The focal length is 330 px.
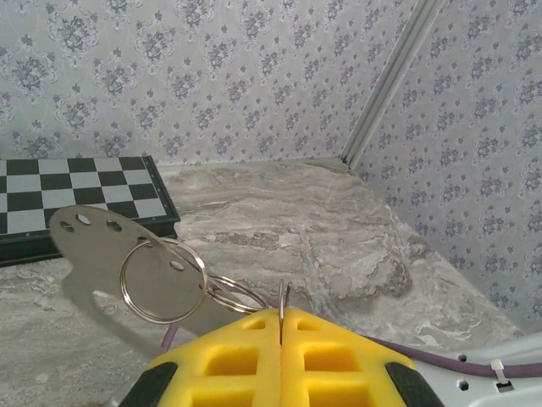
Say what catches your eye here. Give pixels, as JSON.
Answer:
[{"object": "keyring", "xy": [282, 293]}, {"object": "flat silver tag", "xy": [89, 250]}, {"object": "larger ring", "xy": [122, 281]}, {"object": "small ring", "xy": [240, 292]}]

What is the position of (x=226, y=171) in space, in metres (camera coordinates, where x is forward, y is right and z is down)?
(0.742, -0.108, -0.072)

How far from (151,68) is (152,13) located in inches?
3.41

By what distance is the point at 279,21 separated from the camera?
2.088 feet

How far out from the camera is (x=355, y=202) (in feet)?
2.668

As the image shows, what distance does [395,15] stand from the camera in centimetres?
77.2

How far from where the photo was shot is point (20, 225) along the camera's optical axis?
425mm

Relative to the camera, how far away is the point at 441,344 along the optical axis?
0.550 metres

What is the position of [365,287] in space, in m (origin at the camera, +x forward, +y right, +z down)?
(0.597, 0.162, 0.151)

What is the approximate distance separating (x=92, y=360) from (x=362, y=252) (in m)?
0.495

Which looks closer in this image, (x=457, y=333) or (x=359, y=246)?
(x=457, y=333)

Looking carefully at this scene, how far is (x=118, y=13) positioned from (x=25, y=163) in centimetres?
27.1

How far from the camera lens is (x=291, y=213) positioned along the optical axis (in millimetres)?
698

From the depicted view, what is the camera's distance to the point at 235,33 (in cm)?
60.6

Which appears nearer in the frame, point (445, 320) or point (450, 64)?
point (445, 320)

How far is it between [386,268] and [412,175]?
13.09 inches

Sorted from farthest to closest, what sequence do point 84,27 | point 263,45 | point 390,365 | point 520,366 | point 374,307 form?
point 263,45, point 374,307, point 84,27, point 520,366, point 390,365

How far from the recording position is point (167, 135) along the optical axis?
0.668 meters
